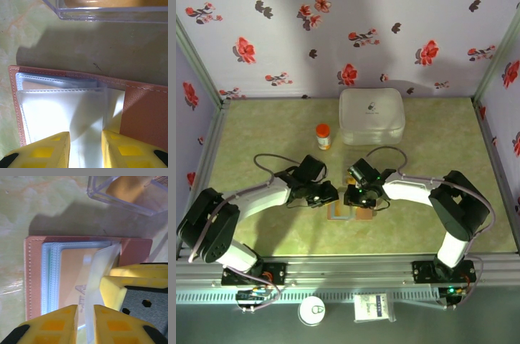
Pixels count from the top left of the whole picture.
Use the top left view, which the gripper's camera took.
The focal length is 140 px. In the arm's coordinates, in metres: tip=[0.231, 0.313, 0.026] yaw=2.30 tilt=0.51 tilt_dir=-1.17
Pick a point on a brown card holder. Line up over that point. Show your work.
Brown card holder: at (158, 119)
Spot straight below the gripper: (86, 136)
Error right in the image: about 0.041 m
Error up in the image: about 0.021 m
Image right, in the arm's axes = (cos(yaw), sin(yaw)) = (cos(2.30), sin(2.30)) = (-0.666, 0.746)
Image up, in the arm's axes = (-sin(yaw), cos(yaw)) = (-0.746, -0.666)
Move = error right * image right + error up * image up = 0.041 * (-0.666, 0.746) + 0.021 * (-0.746, -0.666) = (-0.043, 0.017) m
Goal = tip + move = (0.231, 0.313) + (-0.043, 0.017) = (0.188, 0.330) m
Distance to move = sqrt((-0.043)^2 + 0.017^2) = 0.046 m
Lined up to begin with (within 0.02 m)? 0.046 >= 0.02, so no
